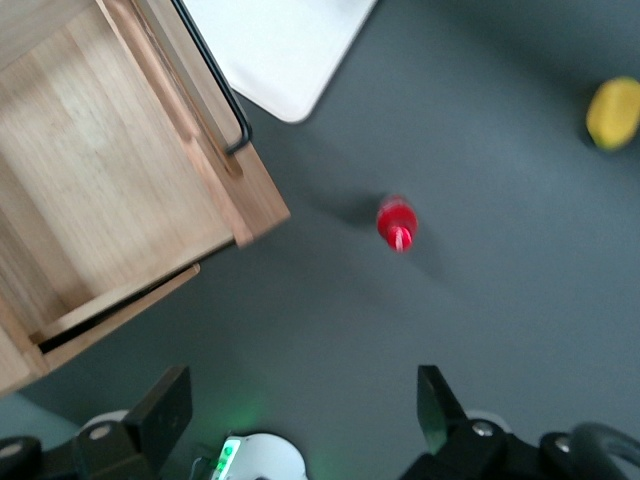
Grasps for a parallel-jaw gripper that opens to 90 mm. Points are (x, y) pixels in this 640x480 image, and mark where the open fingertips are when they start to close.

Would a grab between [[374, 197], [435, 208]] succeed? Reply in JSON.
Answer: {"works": false, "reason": "misses"}

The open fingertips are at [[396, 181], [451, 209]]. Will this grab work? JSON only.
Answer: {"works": false, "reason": "misses"}

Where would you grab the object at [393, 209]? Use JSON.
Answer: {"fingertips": [[372, 214], [425, 243]]}

